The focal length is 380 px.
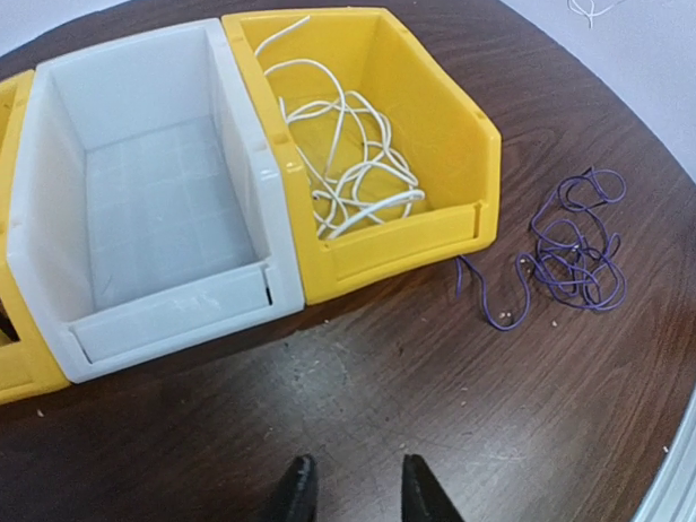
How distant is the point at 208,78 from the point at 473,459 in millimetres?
282

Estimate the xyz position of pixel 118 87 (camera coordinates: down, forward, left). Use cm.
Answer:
(-11.2, 19.7, 14.7)

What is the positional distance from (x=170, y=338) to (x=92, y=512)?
10.6cm

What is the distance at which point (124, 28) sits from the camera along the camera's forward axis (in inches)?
12.03

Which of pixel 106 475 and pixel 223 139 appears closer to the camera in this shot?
pixel 106 475

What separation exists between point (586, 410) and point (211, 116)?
33.4cm

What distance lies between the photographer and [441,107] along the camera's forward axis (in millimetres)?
212

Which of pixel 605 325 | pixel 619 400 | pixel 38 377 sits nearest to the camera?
pixel 38 377

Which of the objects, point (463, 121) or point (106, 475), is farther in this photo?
point (463, 121)

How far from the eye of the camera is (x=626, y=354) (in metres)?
0.232

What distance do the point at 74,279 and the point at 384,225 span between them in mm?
161

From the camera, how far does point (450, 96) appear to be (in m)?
0.202

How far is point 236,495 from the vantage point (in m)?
0.154

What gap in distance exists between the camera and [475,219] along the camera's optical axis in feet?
0.678

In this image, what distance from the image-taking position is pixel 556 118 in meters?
0.356

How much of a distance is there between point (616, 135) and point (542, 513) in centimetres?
43.6

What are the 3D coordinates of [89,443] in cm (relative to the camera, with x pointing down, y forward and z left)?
(9.2, 14.8, 13.3)

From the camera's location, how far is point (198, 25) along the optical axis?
19.1cm

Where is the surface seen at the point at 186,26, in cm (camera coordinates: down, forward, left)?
(-14.4, 18.9, 9.9)

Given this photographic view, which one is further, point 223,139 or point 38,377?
point 223,139

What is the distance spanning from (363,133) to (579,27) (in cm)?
52.0

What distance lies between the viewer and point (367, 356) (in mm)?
200

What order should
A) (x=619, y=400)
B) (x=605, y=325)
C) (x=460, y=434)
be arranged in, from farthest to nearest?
(x=605, y=325) > (x=619, y=400) > (x=460, y=434)
